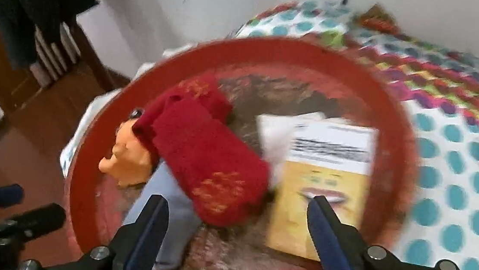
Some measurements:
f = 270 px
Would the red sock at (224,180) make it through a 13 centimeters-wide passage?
yes
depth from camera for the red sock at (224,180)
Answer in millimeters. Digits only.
176
